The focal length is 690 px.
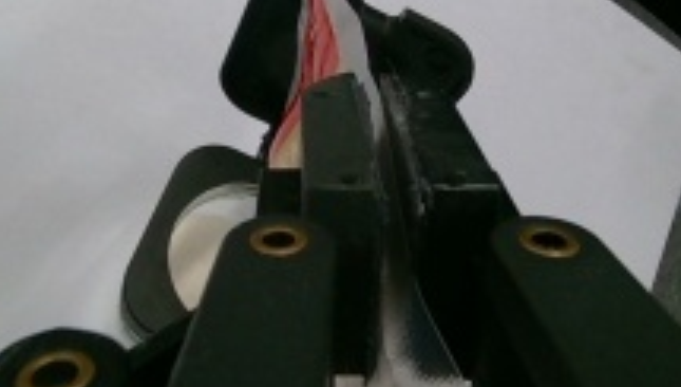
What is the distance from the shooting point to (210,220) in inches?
9.71

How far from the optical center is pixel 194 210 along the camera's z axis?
0.800 feet

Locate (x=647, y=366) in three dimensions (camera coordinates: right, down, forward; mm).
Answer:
(25, 14, 59)

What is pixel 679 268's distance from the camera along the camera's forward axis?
1.35 meters

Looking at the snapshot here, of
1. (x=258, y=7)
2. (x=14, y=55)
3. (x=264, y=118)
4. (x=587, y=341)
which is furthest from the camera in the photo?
(x=14, y=55)

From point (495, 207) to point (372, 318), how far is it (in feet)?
0.07

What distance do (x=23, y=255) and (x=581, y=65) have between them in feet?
1.16

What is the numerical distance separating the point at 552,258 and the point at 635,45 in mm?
459

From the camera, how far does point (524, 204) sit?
0.39 m

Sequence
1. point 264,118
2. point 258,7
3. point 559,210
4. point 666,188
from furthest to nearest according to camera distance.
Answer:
point 666,188
point 559,210
point 264,118
point 258,7

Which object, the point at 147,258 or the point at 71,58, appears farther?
the point at 71,58

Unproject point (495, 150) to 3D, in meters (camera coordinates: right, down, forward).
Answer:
(0.089, -0.025, 0.401)

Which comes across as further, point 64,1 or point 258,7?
point 64,1

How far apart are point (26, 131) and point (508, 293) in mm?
291

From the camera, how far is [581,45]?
0.46 m

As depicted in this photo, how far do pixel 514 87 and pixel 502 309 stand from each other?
0.37m

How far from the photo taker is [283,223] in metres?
0.08

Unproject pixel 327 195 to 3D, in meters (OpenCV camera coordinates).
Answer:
(-0.002, 0.000, 0.083)

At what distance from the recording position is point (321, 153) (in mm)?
90

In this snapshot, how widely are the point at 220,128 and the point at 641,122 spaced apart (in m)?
0.28

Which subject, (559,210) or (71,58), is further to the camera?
(559,210)

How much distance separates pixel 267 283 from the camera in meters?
0.07

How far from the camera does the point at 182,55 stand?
0.35 m
